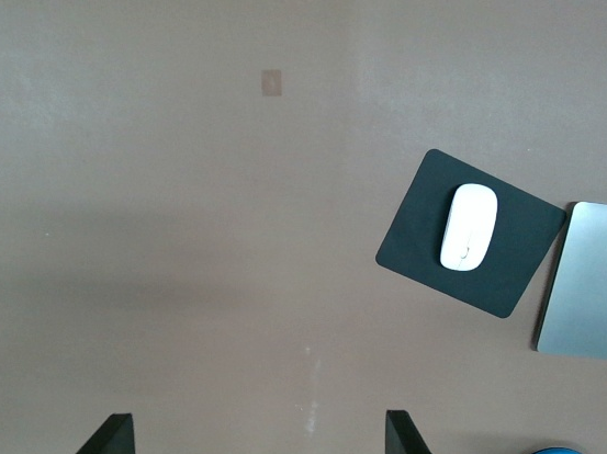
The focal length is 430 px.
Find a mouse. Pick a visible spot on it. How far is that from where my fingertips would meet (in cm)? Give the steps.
Where the fingertips would meet: pixel (262, 419), depth ~ 16.4 cm
Mouse: pixel (469, 229), depth ~ 53.8 cm
Ahead = object depth - fingertip depth = 53.8 - 16.4 = 37.4 cm
Right of the fingertips ~ 23.9 cm
Down from the fingertips ~ -10.0 cm
Distance = sqrt(ahead**2 + right**2 + down**2) = sqrt(37.4**2 + 23.9**2 + (-10.0)**2) = 45.5 cm
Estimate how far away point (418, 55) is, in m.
0.504
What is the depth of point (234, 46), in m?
0.499
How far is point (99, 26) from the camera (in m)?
0.492
